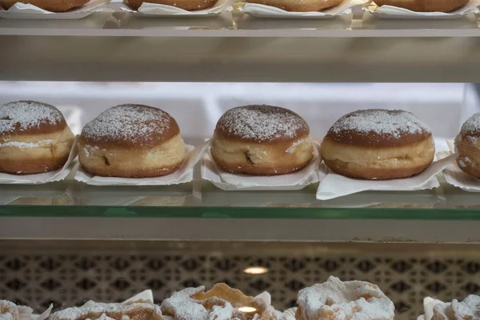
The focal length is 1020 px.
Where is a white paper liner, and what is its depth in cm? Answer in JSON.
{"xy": [355, 186], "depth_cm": 80.6}
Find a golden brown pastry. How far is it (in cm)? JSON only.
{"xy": [378, 145], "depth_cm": 80.6}
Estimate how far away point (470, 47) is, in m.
0.874
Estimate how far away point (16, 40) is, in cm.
87.6
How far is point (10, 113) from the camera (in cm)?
83.4
